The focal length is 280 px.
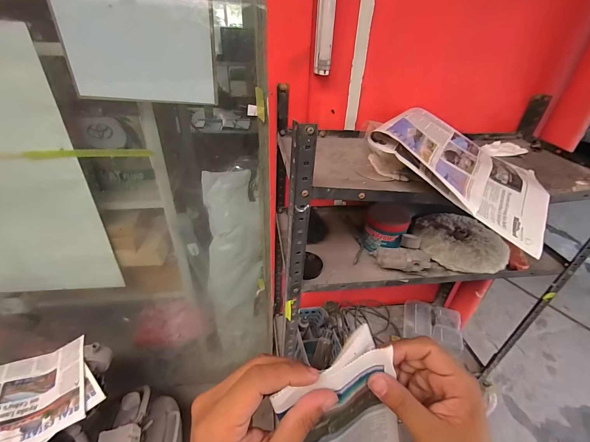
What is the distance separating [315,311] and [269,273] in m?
0.22

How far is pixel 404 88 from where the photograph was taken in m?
0.74

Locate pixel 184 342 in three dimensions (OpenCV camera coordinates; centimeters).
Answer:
(-47.1, 51.6, 119.8)

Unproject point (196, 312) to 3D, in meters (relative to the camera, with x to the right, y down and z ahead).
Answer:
(-0.407, 0.378, 1.170)

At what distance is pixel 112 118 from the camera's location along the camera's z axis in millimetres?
802

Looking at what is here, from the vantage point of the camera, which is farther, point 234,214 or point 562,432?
point 562,432

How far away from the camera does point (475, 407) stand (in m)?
0.23

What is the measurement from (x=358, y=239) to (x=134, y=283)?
0.79m

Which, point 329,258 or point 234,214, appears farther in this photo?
point 234,214

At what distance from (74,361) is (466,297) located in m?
1.35

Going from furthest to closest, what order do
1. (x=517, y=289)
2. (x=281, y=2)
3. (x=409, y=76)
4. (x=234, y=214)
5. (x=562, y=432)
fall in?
(x=517, y=289) → (x=562, y=432) → (x=234, y=214) → (x=409, y=76) → (x=281, y=2)

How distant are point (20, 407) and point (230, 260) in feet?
2.14

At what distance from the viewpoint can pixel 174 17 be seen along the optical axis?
0.56 meters

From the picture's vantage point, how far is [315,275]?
64.0 centimetres

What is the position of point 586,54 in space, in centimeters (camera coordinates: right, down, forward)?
(65.0, -37.1, 62.9)

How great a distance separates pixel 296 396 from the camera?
0.22m

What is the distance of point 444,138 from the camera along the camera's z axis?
59.6cm

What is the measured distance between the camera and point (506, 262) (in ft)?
2.17

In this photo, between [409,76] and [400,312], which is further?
[400,312]

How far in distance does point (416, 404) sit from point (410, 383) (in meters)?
0.07

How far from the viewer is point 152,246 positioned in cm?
94.3

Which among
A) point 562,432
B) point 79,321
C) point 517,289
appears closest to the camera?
point 79,321

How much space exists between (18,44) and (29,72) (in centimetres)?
5.5
